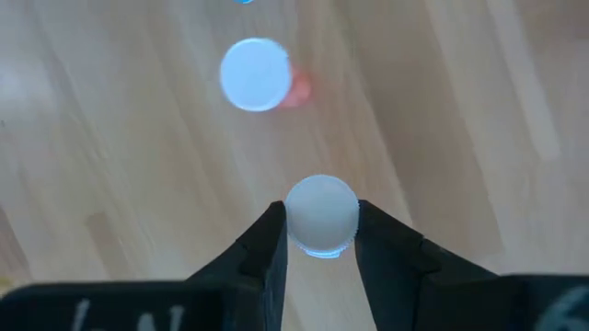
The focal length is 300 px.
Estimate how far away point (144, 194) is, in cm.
21.0
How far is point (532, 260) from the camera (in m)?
0.193
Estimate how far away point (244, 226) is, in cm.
19.4
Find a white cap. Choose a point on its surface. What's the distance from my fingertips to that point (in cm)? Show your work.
Where the fingertips would meet: at (321, 214), depth ≈ 10.9 cm
White cap: at (256, 78), depth ≈ 11.2 cm
Forward = object depth − fingertip depth = 11.2 − 10.9 = 0.3 cm
Right of the fingertips ≈ -2.4 cm
Down from the fingertips ≈ -5.1 cm
Distance = √(forward² + right² + down²) = √(0.3² + (-2.4)² + (-5.1)²) = 5.6 cm
